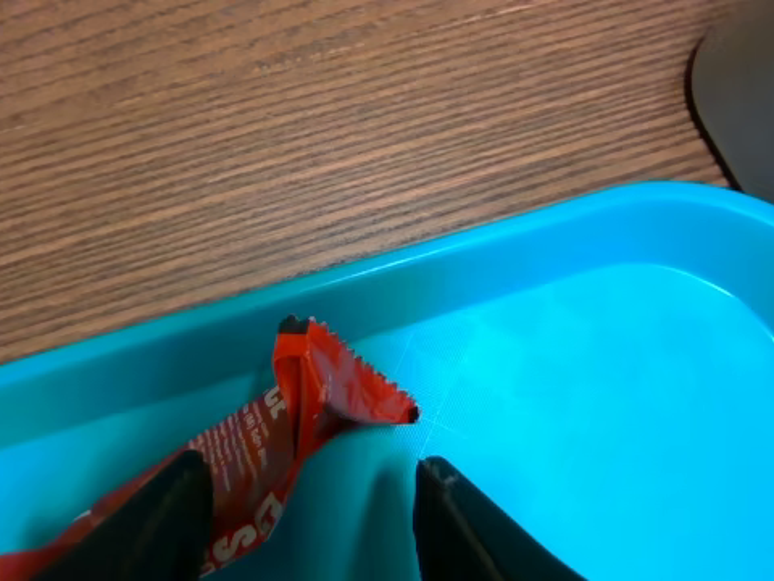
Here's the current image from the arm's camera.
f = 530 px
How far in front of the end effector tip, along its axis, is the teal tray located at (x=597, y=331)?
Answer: 1.5 in
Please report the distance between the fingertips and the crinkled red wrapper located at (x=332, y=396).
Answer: 0.6 in
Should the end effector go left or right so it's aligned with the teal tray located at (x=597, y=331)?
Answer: Right
